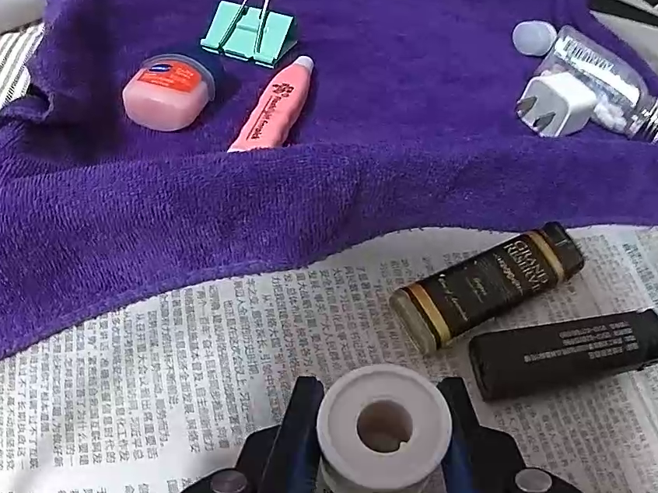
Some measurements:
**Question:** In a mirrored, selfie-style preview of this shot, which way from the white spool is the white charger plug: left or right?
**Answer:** Left.

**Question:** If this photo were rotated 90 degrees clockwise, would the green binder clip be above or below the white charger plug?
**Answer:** Above.

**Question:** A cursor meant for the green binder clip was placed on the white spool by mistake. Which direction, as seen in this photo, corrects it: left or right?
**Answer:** Left.

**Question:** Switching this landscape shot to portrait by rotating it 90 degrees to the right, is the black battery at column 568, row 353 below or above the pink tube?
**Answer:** Below.

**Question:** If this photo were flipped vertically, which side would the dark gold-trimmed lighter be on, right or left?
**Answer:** Right.

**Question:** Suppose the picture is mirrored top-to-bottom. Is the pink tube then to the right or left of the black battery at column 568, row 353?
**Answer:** Left.

